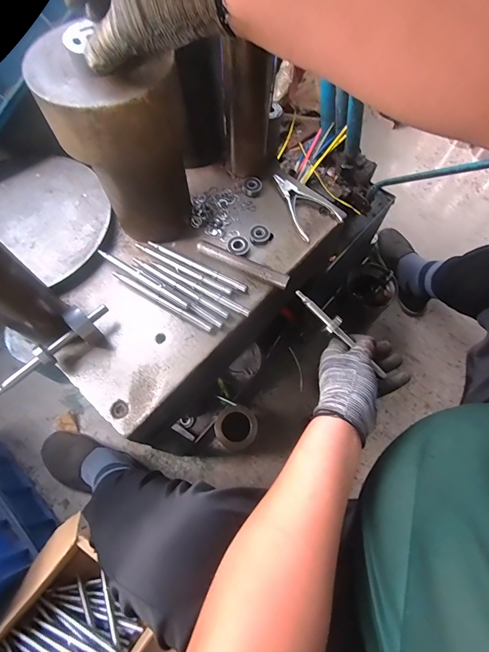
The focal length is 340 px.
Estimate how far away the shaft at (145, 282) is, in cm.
47.4
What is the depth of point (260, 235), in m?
0.51
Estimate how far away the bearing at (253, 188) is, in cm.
55.0
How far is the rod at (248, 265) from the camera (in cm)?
48.4
